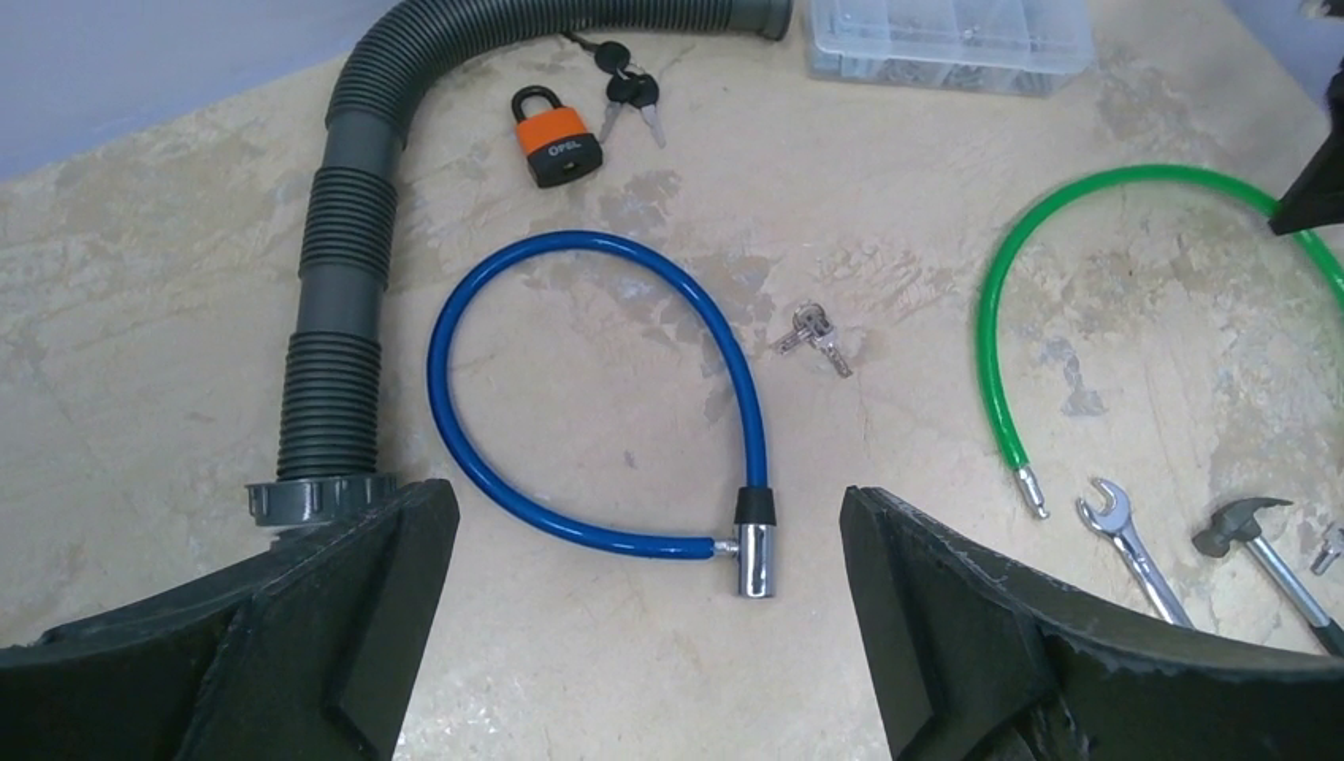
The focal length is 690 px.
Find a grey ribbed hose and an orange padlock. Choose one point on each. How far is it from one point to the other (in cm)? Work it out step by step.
Grey ribbed hose: at (431, 32), depth ≈ 42.2 cm
Orange padlock: at (561, 149), depth ≈ 42.5 cm
Offset in the image plane ≈ 10.9 cm
Depth offset = 42.5 − 42.2 = 0.3 cm
Total distance = √(offset in the image plane² + depth offset²) = √(10.9² + 0.3²) = 10.9 cm
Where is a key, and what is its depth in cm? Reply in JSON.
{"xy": [645, 95], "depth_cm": 46.6}
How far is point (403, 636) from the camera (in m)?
0.120
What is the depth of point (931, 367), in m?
0.443
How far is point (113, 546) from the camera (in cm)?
35.5
